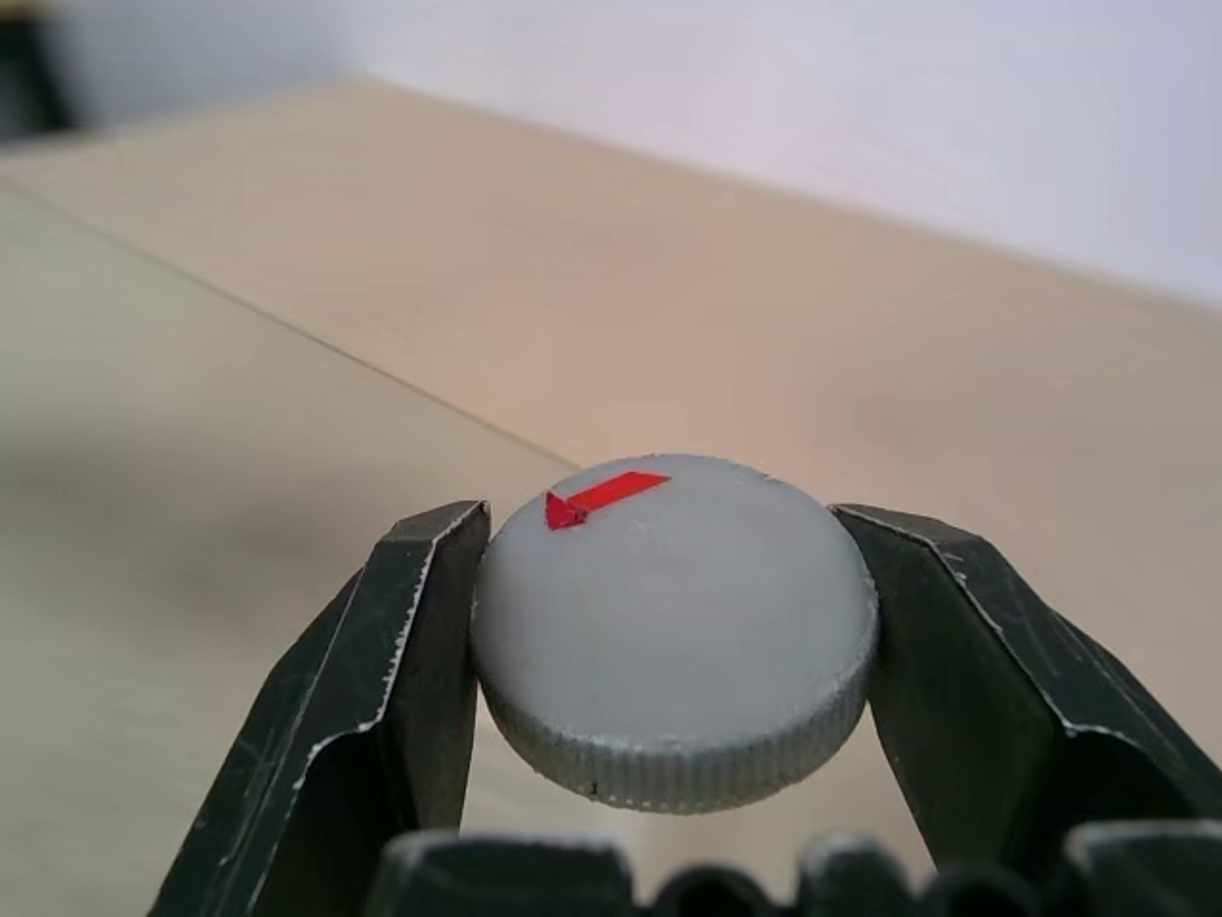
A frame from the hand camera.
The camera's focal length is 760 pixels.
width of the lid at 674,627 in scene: 0.045 meters
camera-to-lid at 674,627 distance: 0.082 meters
